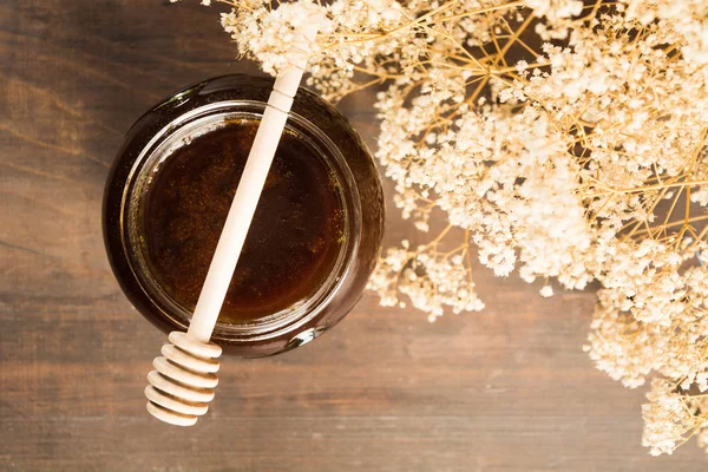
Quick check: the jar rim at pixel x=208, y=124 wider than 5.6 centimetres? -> Yes
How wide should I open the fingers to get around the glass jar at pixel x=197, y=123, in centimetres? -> 10.2 centimetres
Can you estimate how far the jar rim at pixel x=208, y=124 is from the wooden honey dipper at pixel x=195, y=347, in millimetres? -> 83 millimetres
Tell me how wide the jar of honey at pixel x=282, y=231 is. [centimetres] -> 10.2 centimetres
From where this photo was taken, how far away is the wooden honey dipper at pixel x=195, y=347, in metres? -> 0.331 metres
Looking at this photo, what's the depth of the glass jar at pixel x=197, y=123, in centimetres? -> 35.7 centimetres
